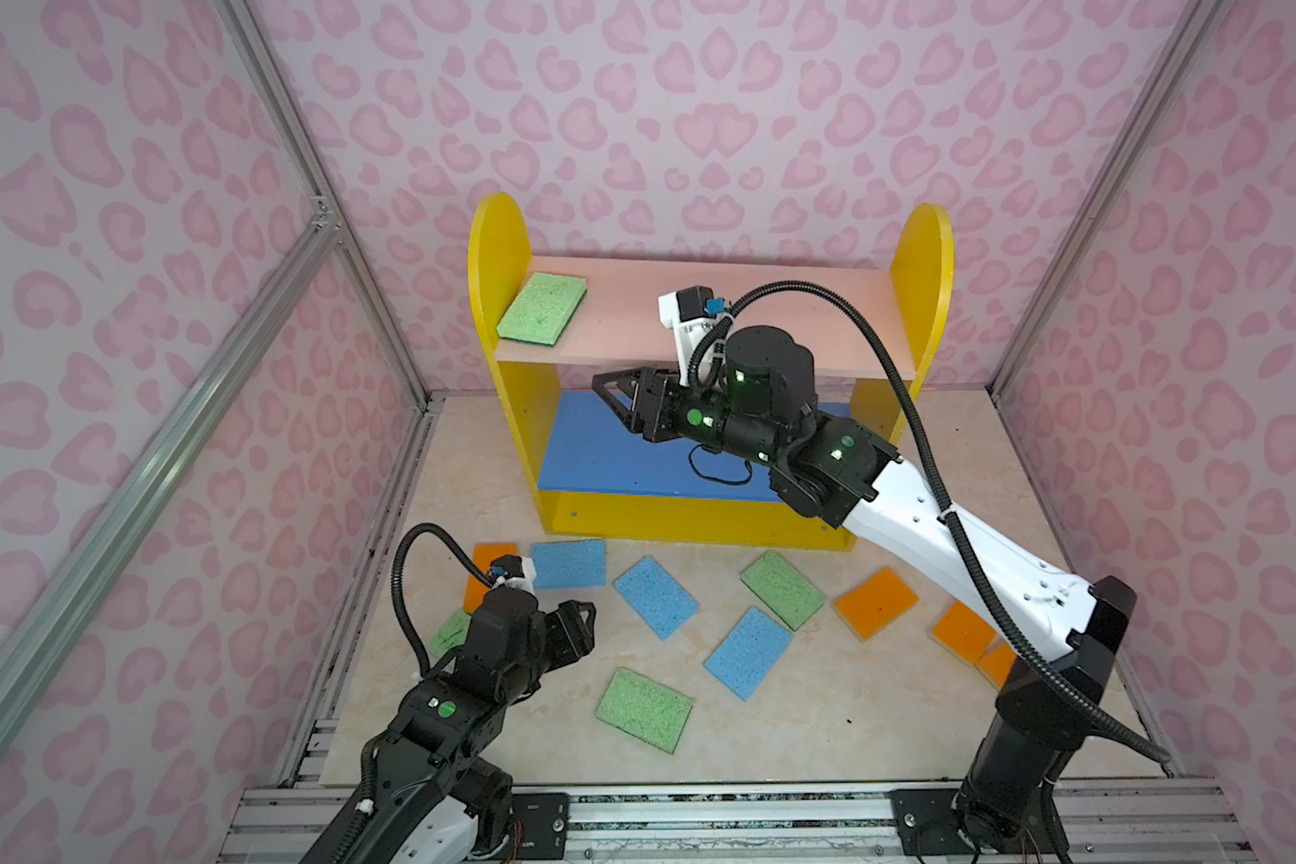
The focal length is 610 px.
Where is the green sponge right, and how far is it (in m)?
(770, 576), 0.948 m
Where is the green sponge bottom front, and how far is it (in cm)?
(630, 703), 83.0 cm
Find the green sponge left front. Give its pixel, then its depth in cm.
(544, 309), 72.7 cm
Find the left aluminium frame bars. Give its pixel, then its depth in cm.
(91, 555), 55.3 cm
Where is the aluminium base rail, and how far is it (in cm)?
(540, 820), 75.1 cm
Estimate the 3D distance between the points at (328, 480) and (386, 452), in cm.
18.9
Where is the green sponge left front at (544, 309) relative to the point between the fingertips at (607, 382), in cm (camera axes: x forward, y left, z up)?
9.0, 8.6, 9.7
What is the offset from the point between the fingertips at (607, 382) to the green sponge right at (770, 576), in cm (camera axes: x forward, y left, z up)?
31.0, -22.0, -27.3
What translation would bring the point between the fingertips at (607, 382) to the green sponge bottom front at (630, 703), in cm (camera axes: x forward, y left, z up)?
19.2, -1.0, -42.1
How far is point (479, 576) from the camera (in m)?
0.699
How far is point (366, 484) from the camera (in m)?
1.092
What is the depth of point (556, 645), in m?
0.711
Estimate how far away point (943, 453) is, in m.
1.133
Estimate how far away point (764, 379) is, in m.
0.476
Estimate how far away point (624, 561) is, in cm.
98.3
